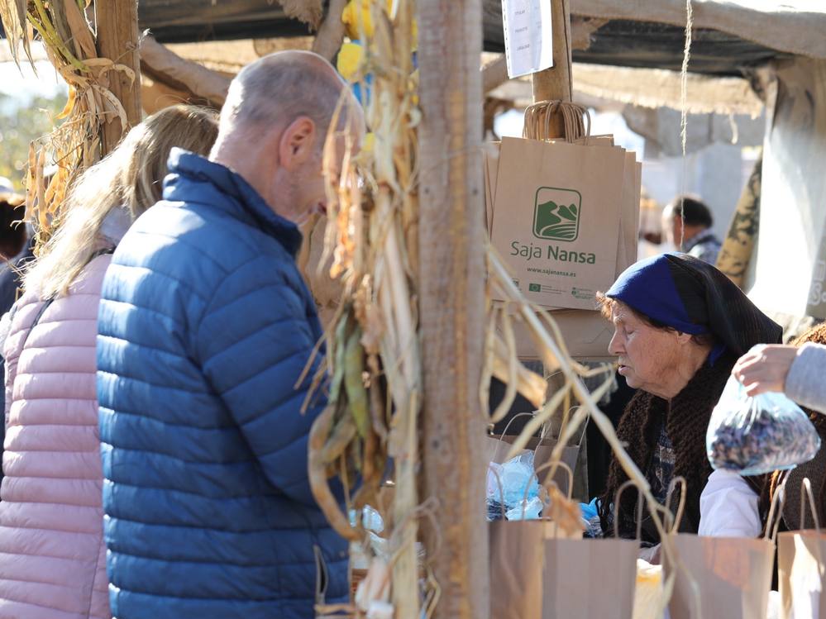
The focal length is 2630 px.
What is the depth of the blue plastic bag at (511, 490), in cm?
391.8
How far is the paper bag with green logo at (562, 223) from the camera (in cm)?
412.3
